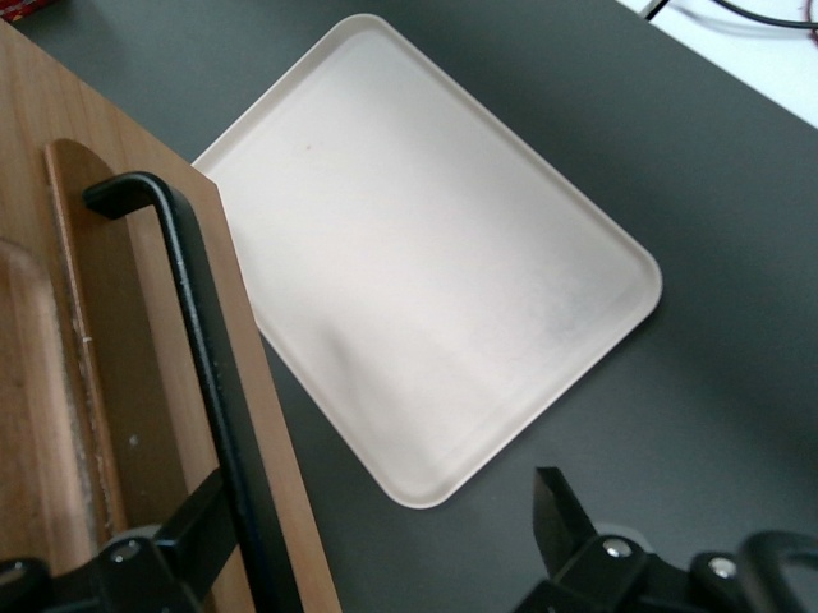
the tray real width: 0.38 m
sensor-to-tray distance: 0.41 m
